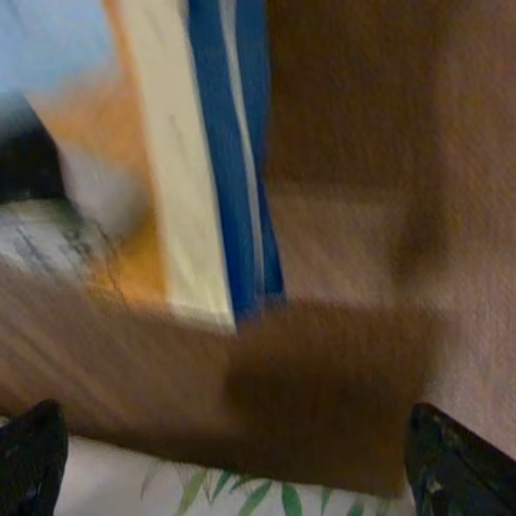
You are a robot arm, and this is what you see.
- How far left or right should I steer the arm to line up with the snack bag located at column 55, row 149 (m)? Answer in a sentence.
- The TCP must translate sideways to align with the snack bag located at column 55, row 149, by 0.023m to the left.
